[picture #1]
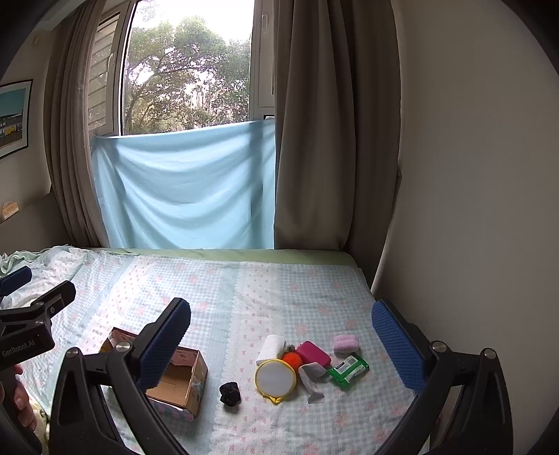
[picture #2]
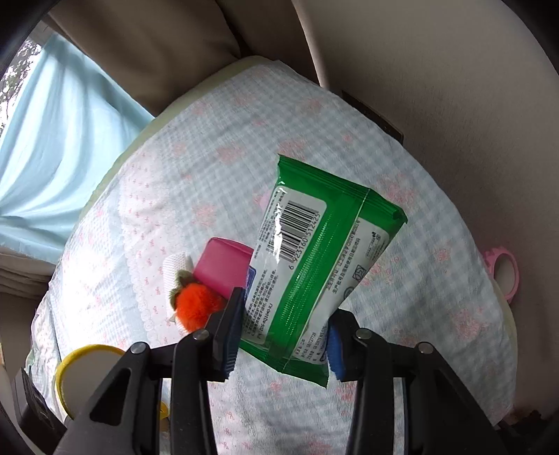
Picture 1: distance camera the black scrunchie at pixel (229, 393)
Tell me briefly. Depth: 41.2 centimetres.
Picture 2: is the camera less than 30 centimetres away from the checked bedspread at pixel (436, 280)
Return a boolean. True
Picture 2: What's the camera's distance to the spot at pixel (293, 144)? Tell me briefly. Estimated at 31.8 centimetres.
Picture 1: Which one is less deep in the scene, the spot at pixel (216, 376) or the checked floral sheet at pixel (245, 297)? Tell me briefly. Going with the spot at pixel (216, 376).
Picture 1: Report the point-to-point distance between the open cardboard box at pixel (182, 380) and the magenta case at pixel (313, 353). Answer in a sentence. I'd say 37.9 centimetres.
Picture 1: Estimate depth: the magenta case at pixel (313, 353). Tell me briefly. Estimated at 52.7 centimetres.
